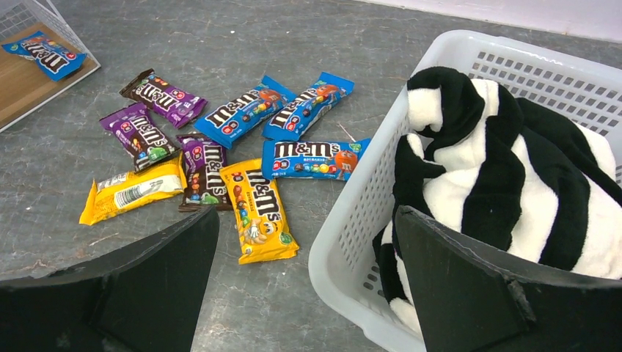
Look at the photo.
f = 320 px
Relative to the gripper, the yellow candy bag seen at (268, 243) is on the left.
For it to be horizontally centred in the picture, the white basket seen at (568, 83) would have to travel to the left.
Considering only the image's vertical axis, the way the yellow candy bag seen at (268, 243) lies from the white basket seen at (568, 83) is down.
